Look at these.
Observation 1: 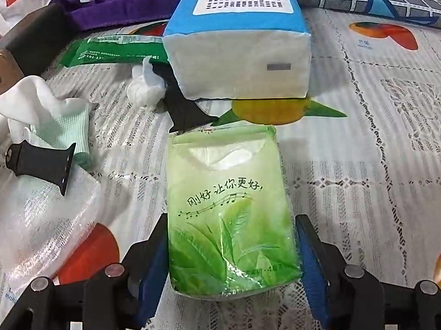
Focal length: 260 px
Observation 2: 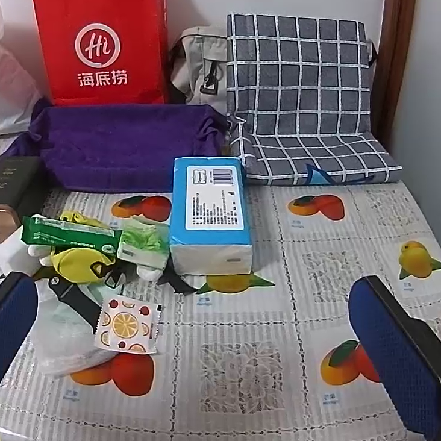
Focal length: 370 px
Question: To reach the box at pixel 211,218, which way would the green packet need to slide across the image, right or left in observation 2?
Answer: right

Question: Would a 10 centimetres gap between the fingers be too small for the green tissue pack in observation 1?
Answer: nope

